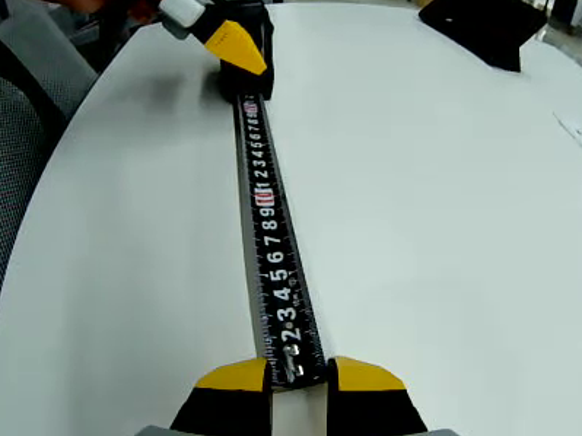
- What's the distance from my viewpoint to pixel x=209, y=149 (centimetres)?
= 21.6
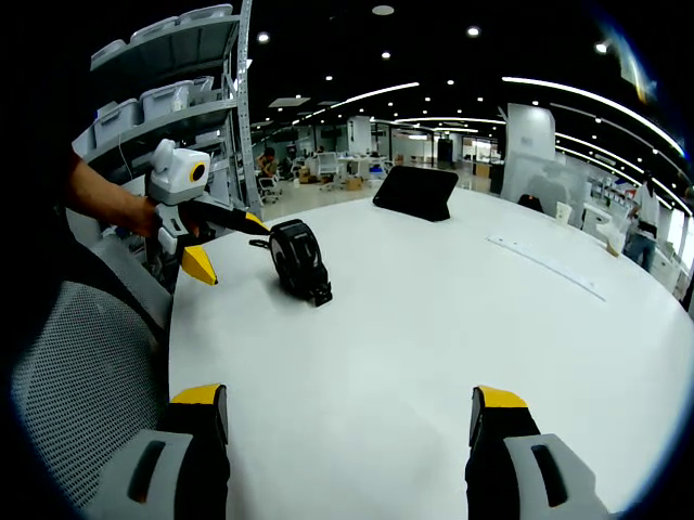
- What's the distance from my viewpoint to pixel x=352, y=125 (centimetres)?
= 468.2
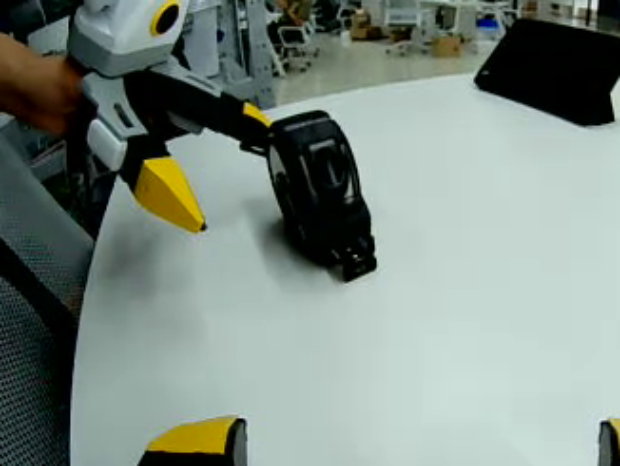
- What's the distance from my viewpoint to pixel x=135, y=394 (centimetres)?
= 19.6
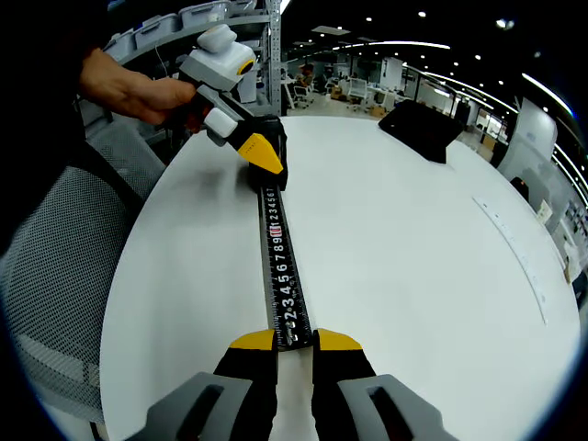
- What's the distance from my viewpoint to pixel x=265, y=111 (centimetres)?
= 83.2
